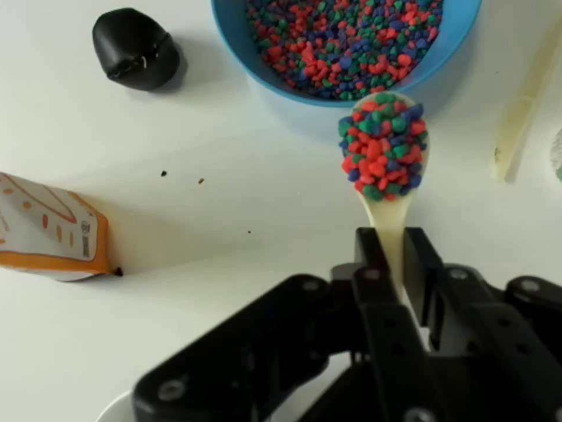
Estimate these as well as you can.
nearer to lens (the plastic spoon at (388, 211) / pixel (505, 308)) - Pixel (505, 308).
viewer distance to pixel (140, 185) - 35.2 centimeters.
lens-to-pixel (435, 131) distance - 31.4 centimeters.
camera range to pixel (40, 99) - 37.8 centimeters.
